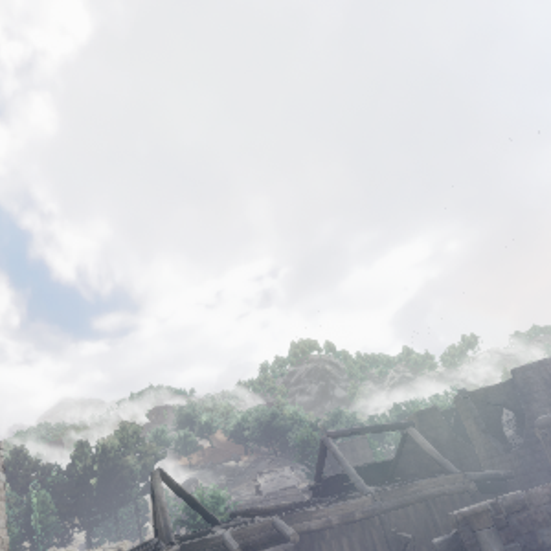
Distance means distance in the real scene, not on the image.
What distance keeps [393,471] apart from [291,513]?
9.25 metres

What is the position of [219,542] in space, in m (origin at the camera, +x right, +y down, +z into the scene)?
(-2.52, 10.87, 26.55)

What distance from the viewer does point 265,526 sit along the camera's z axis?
2717 cm

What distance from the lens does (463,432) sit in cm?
5434

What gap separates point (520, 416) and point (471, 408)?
4084 mm

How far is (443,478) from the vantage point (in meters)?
29.8

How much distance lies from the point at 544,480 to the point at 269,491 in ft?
177

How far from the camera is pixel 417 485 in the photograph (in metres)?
29.4

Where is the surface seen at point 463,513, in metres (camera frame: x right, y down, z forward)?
(4.98, 6.22, 17.50)

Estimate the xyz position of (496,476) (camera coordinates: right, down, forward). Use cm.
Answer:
(1017, 904, 3007)

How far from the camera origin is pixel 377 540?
28.1 meters

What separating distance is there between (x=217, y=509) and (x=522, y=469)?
95.6 ft

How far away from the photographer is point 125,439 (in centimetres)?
7245

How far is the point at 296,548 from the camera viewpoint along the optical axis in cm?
2714

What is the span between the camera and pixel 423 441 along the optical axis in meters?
33.4

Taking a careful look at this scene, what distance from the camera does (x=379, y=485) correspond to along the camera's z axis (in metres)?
35.5
